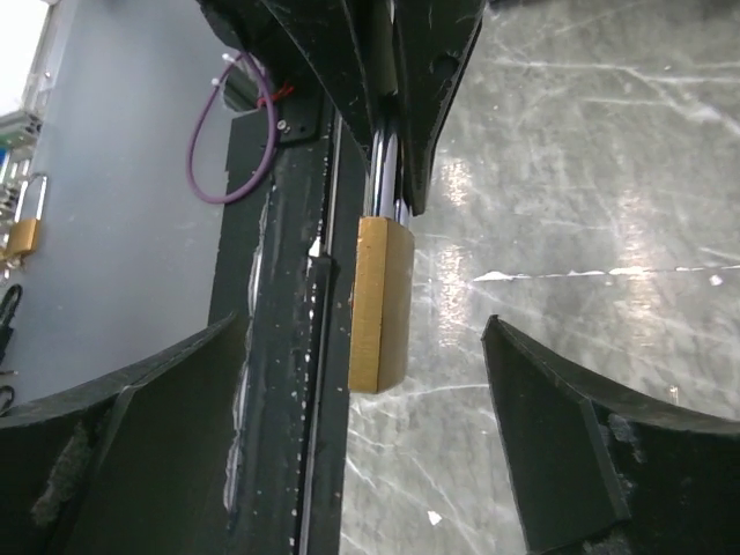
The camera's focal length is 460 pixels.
Check whether the distance from the camera to pixel (652,177) exceeds 600 millimeters. (Y/N) -> N.
Checking: how far is pixel (397,437) from my camera right now? Roughly is fine. Reply in plain English. -> It's about 343 millimeters away.
Depth reading at pixel (544,282)? Roughly is fine. Reply in plain English. -> It's roughly 330 millimeters from the lens.
When you look at this photo, can you tell me which of the two, pixel (497,27) or pixel (600,143), is positioned farther away from the camera that took it? Reply in plain English. -> Farther: pixel (497,27)
how far away is pixel (402,452) from the camera in this shot
Roughly is fine. Reply in plain English. -> 338 millimeters from the camera.
What's the camera's distance to pixel (715,88)? Roughly is fine. Reply in plain English. -> The camera is 319 millimeters from pixel (715,88).
